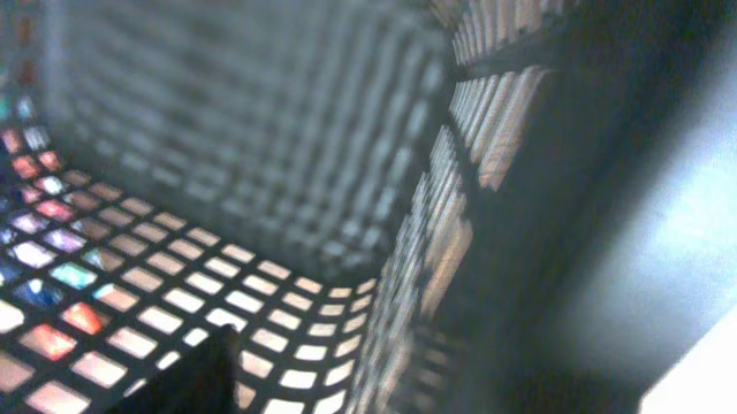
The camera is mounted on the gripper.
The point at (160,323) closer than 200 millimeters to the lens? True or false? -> False
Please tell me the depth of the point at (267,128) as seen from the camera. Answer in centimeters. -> 31.5 centimeters
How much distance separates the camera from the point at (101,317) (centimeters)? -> 23.8 centimeters
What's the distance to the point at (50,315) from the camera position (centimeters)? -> 22.9 centimeters
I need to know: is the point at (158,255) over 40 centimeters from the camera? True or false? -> False
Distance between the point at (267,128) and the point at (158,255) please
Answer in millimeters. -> 136 millimeters
